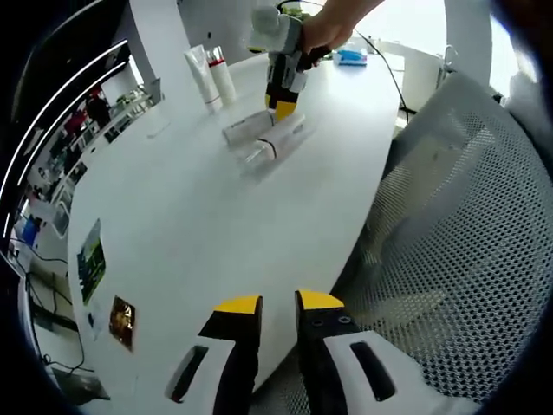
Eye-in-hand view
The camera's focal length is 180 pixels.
**Question:** Does the upright tubes at pixel column 215, row 73 or the spot at pixel column 201, row 189 sit farther from the camera? Answer in a sentence.
**Answer:** The upright tubes at pixel column 215, row 73 are the farther one.

**Question:** Check the photo: how much farther is the spot at pixel column 195, row 89 than the spot at pixel column 145, row 140? In cm, please. No need to be exact. Tell me briefly.
**Answer:** Looks like 25 centimetres.

**Question:** How far do you reckon the upright tubes at pixel column 215, row 73 is from the spot at pixel column 145, row 140? In cm, please. No need to be exact. Answer in a sentence.
**Answer:** That's roughly 30 centimetres.

**Question:** How far does the spot at pixel column 379, row 132 lie from the point of view of this shot? In cm, please. No need to be exact. Answer in a sentence.
**Answer:** It's roughly 24 centimetres from the lens.

